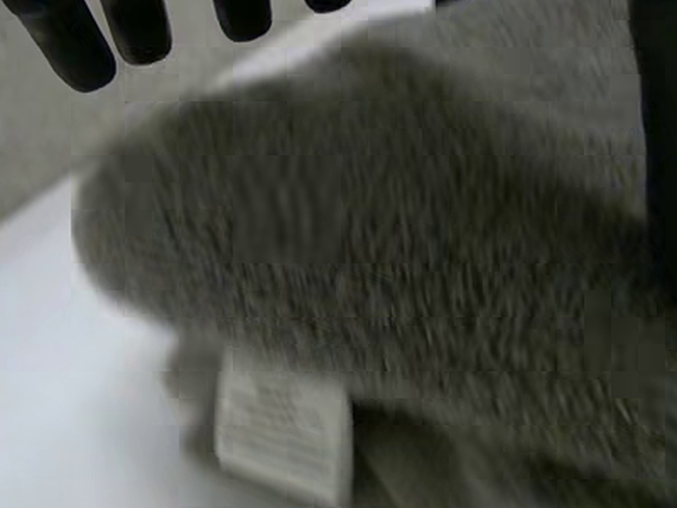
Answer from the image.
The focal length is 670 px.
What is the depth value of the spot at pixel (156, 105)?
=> ~27.2 inches
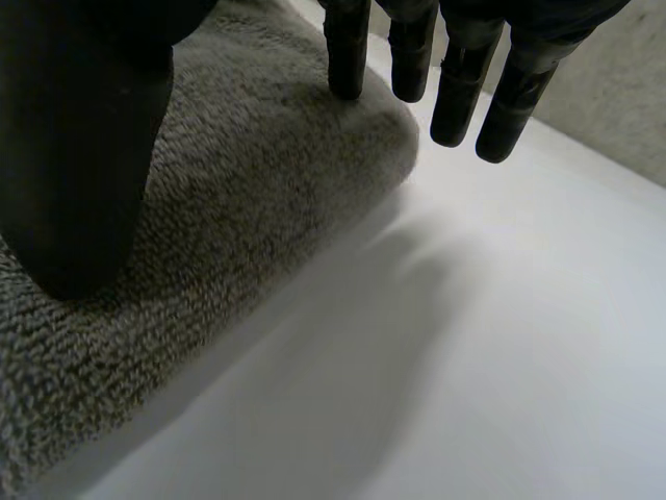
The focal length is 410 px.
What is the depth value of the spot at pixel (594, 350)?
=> ~10.3 inches
